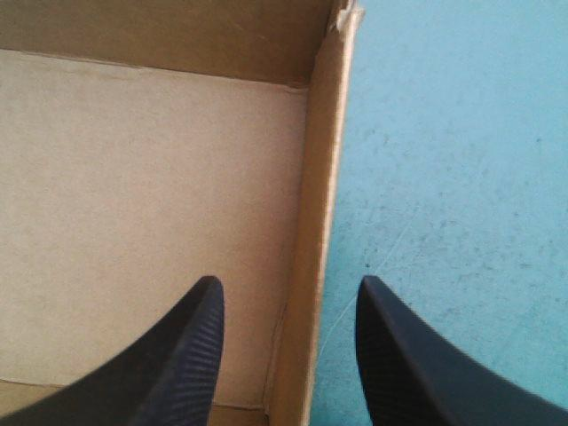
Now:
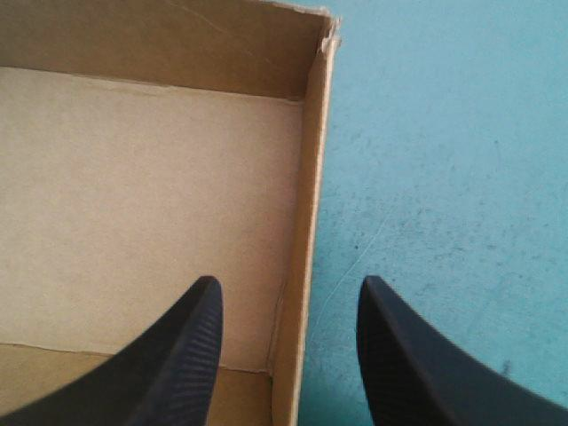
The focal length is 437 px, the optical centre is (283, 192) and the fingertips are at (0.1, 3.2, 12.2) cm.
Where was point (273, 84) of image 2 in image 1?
[271, 67]
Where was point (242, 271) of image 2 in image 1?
[234, 293]
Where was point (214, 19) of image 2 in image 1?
out of view
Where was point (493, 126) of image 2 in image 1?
[537, 120]
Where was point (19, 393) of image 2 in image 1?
out of view
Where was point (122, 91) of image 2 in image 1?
[83, 74]
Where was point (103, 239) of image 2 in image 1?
[68, 255]
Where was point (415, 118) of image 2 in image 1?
[443, 109]
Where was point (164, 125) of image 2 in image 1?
[137, 117]
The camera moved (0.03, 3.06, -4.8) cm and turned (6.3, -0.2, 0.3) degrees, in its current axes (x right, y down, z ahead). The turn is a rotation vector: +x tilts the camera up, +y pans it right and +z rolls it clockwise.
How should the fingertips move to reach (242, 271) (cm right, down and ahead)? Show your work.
Match in image 1: (234, 293)
Lens distortion: small
Without the rotation = (234, 293) rotated by (-6.3, 0.2, -0.3) degrees = (235, 345)
Shift in y = 345 - 271 = 74 px
Pixels from centre = 345 - 192 = 153 px
Depth = (focal length * move down - pixels from centre * move ahead) / shift = (437 * 3.06 - 153 * (-4.8)) / 74 = (1337.22 - (-734.4)) / 74 = 2071.62 / 74 = 28.0 cm
Right of the camera = (x - centre x) * depth / focal length = (242 - 283) * 28.0 / 437 = -2.6 cm
Down from the camera = (y - centre y) * depth / focal length = (271 - 192) * 28.0 / 437 = 5.1 cm
From the fingertips = (right, down, depth) - fingertips = (-2.6, 5.1, 28.0) - (0.1, 3.2, 12.2) = (-2.7, 1.9, 15.8) cm
Between the fingers? no
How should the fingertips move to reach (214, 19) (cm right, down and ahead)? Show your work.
Match in image 1: out of view, so can't triangulate
Depth ≈ 20.7 cm
Right of the camera = (x - centre x) * depth / focal length = (214 - 283) * 20.7 / 437 = -3.3 cm
Down from the camera = (y - centre y) * depth / focal length = (19 - 192) * 20.7 / 437 = -8.2 cm
From the fingertips = (right, down, depth) - fingertips = (-3.3, -8.2, 20.7) - (0.1, 3.2, 12.2) = (-3.4, -11.4, 8.5) cm
Between the fingers? no
